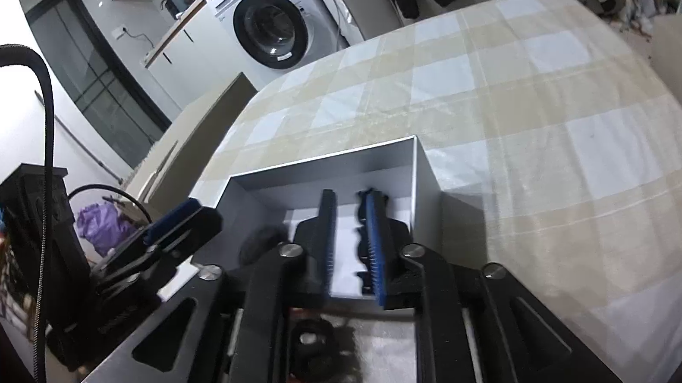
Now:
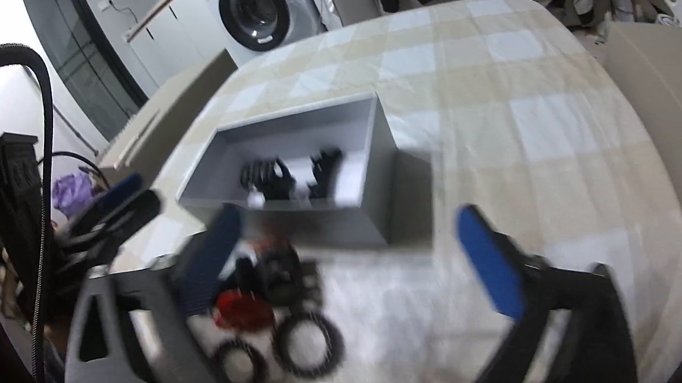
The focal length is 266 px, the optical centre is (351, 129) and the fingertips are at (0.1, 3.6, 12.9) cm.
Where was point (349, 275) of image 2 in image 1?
[391, 346]
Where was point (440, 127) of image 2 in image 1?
[489, 161]
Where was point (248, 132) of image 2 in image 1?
[269, 178]
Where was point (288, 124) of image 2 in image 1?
[316, 169]
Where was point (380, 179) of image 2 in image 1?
[428, 235]
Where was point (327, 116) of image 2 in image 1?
[361, 160]
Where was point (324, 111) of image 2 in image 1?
[356, 154]
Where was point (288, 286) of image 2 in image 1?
[324, 361]
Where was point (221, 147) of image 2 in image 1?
[239, 194]
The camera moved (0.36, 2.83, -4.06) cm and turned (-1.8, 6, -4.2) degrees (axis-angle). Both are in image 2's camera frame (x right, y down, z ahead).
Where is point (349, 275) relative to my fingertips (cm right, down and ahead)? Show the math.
Same point in image 1: (391, 346)
Lens distortion: too large to triangulate
Depth ≈ 17.0 cm
Right of the camera ≈ -0.1 cm
Down from the camera ≈ 10.4 cm
From the fingertips = (right, down, depth) - fingertips = (-0.1, 10.4, 17.0) - (0.1, 3.6, 12.9) = (-0.2, 6.8, 4.1) cm
Between the fingers? no
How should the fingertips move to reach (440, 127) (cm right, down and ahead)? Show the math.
Same point in image 1: (489, 161)
Lens distortion: too large to triangulate
Depth ≈ 24.0 cm
Right of the camera ≈ 8.3 cm
Down from the camera ≈ -0.2 cm
From the fingertips = (right, down, depth) - fingertips = (8.3, -0.2, 24.0) - (0.1, 3.6, 12.9) = (8.2, -3.8, 11.1) cm
Between the fingers? no
